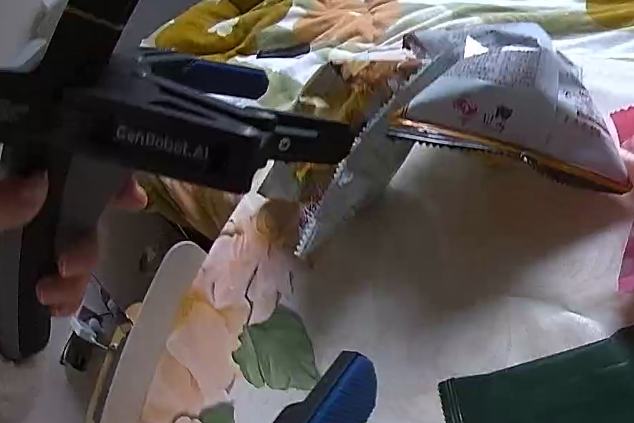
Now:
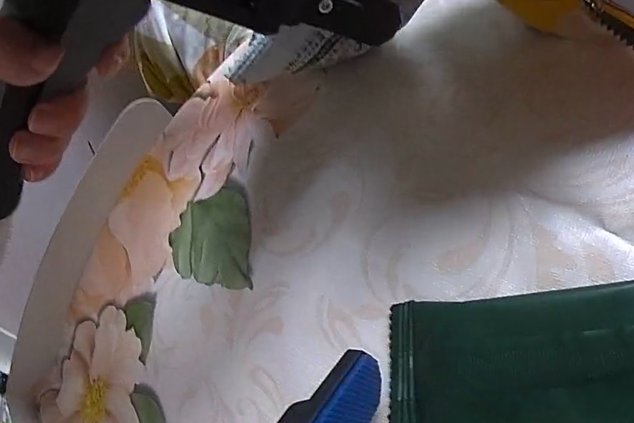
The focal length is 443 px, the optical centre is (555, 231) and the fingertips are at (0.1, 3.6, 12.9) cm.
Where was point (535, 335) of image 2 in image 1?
[538, 386]
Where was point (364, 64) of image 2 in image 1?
[374, 210]
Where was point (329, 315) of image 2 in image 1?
[392, 397]
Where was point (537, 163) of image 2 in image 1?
[516, 272]
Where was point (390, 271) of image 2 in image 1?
[432, 361]
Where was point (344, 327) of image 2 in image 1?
[405, 402]
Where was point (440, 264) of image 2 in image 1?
[466, 351]
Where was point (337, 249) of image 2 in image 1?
[387, 351]
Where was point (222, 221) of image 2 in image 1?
[282, 339]
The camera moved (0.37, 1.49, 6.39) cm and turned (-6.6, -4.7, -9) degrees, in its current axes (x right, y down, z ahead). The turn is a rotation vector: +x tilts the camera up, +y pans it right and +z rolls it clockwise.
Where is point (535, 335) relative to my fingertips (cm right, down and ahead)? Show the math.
Match in image 1: (538, 386)
Lens distortion: too large to triangulate
Depth by eye ≈ 10.9 cm
Right of the camera = (x - centre x) * depth / focal length = (535 - 555) * 10.9 / 443 = -0.5 cm
Down from the camera = (y - centre y) * depth / focal length = (335 - 231) * 10.9 / 443 = 2.6 cm
Offset = (right, down, depth) - fingertips = (-0.5, 2.6, 10.9) - (0.1, 3.6, 12.9) = (-0.6, -1.0, -2.0) cm
Between the fingers? maybe
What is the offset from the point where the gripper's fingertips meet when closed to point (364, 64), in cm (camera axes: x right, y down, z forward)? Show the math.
Match in image 1: (374, 210)
Lens distortion: too large to triangulate
Depth by eye ≈ 16.5 cm
Right of the camera ≈ -8.0 cm
Down from the camera ≈ -7.0 cm
Offset = (right, down, depth) - fingertips = (-8.0, -7.0, 16.5) - (0.1, 3.6, 12.9) = (-8.1, -10.6, 3.6) cm
Between the fingers? no
